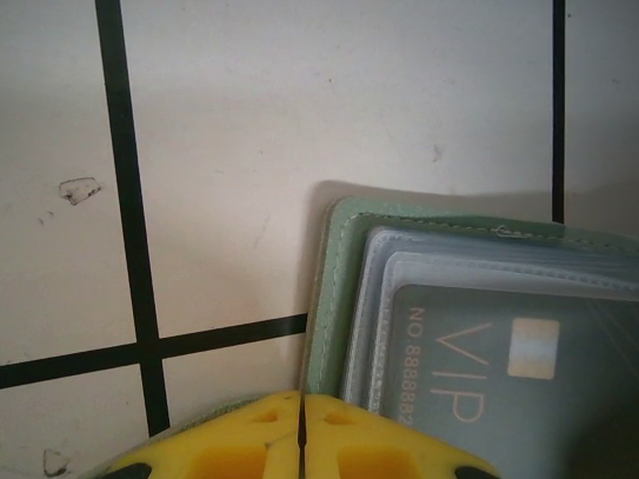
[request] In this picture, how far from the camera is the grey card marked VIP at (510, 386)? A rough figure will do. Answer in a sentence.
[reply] The grey card marked VIP at (510, 386) has a depth from the camera of 0.10 m.
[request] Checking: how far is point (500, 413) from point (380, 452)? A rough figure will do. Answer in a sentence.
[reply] As the crow flies, point (500, 413) to point (380, 452) is 0.04 m.
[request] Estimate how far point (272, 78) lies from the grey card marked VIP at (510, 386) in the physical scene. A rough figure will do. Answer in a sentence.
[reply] The 3D distance between the grey card marked VIP at (510, 386) and point (272, 78) comes to 0.08 m.
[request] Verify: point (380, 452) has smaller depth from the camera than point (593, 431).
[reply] yes
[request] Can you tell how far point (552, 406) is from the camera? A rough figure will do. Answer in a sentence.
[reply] Point (552, 406) lies at roughly 0.10 m from the camera.
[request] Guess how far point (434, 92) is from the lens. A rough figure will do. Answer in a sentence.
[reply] The scene depth at point (434, 92) is 0.10 m.
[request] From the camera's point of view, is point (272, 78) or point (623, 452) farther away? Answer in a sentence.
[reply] Between point (272, 78) and point (623, 452), the one that lies farther from the camera is point (623, 452).
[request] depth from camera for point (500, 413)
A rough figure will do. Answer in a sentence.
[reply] Seen from the camera, point (500, 413) lies at a depth of 0.10 m.
